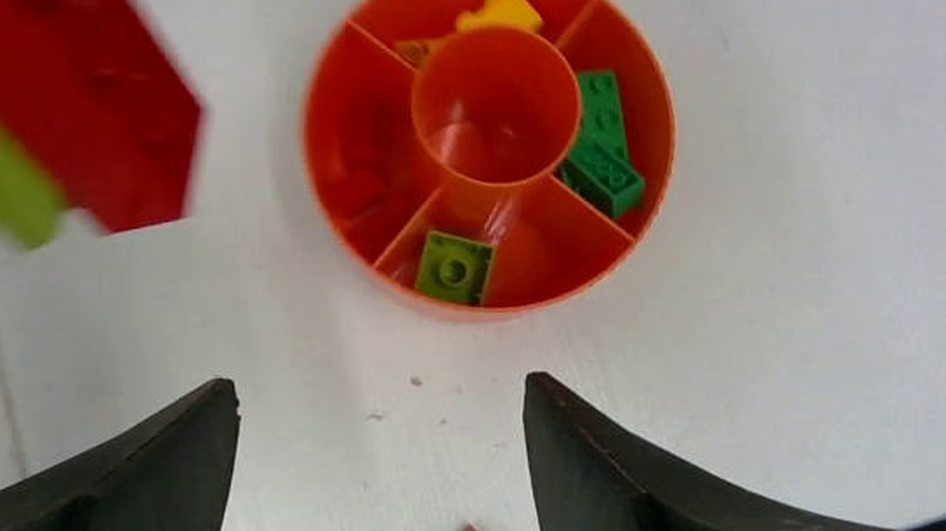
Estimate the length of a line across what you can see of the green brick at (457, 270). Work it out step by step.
True span: about 3.1 cm
Edge pixels: (420, 260), (487, 278)
Apparent span = sqrt((487 - 420)^2 + (278 - 260)^2) = 69 px
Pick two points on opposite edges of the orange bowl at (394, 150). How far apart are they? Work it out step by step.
True span: about 14.8 cm
Edge pixels: (304, 136), (672, 136)
Apparent span = 672 - 304 = 368 px
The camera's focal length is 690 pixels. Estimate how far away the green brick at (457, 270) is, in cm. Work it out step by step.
Depth = focal length * true span / apparent span = 690 * 3.1 / 69 = 31.0 cm
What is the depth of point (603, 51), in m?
0.295
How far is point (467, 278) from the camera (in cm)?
30.7
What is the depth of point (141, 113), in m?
0.125
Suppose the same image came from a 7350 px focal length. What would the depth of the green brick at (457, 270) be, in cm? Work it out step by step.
Depth = focal length * true span / apparent span = 7350 * 3.1 / 69 = 330.2 cm
